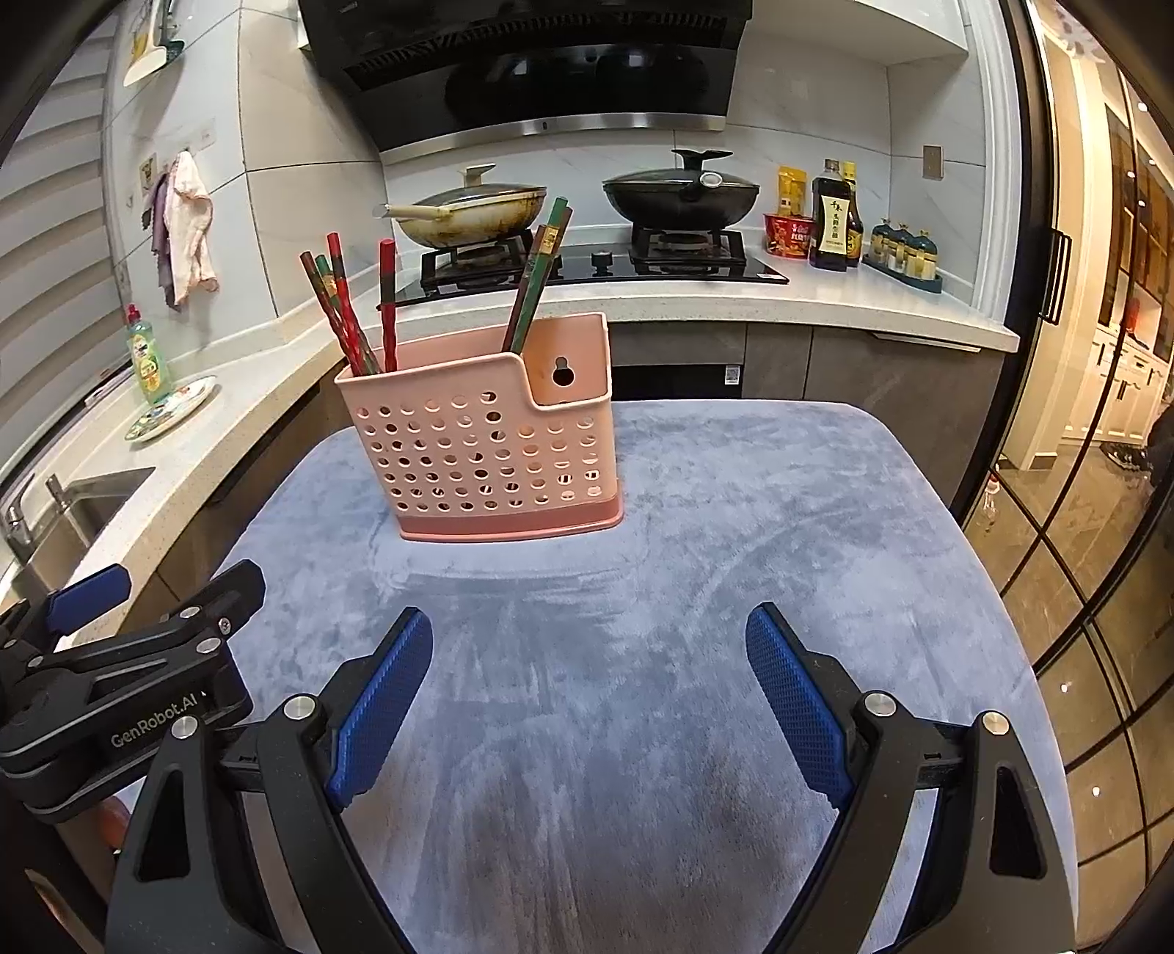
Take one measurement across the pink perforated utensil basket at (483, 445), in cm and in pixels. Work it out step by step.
True size: about 15.7 cm
Opposite edges: (468, 331), (496, 540)
Size in the image = sqrt((496 - 468)^2 + (540 - 331)^2) = 211 px
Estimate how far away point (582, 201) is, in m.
1.014
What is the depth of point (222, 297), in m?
0.599
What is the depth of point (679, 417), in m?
0.453
